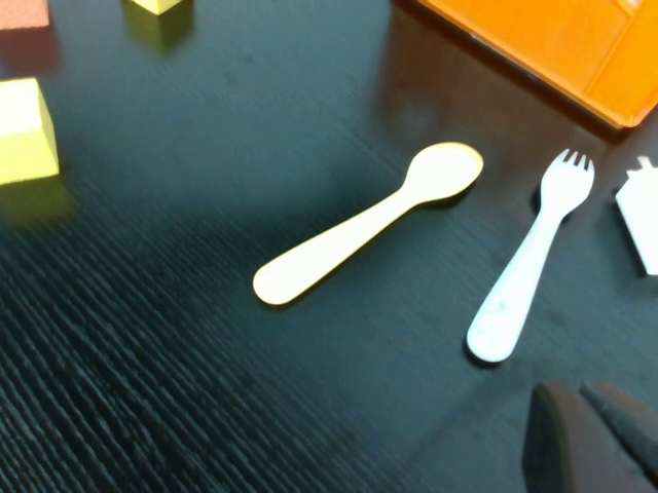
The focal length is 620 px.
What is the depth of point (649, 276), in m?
0.343
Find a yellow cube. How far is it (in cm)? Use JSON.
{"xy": [28, 148], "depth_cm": 30.9}
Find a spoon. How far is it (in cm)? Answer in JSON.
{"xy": [444, 168], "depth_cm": 35.7}
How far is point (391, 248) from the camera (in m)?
0.331
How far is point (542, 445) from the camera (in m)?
0.109
